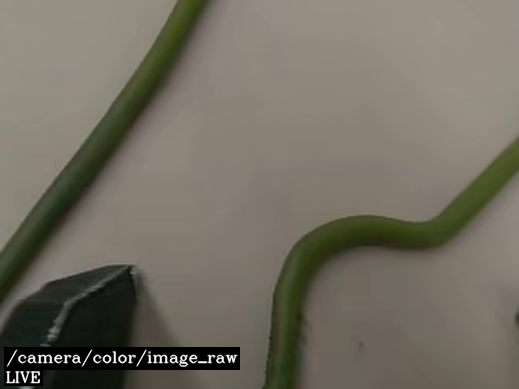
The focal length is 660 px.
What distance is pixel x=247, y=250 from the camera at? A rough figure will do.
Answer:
About 110mm.
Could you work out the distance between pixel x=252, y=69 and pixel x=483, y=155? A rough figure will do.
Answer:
About 47mm.
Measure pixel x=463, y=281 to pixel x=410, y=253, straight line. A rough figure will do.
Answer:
About 11mm.
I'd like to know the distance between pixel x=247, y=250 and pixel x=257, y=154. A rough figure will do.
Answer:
About 18mm.
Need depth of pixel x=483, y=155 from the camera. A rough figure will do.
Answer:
About 125mm.
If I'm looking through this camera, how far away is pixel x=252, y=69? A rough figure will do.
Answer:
About 124mm.
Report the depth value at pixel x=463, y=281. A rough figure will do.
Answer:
About 115mm.
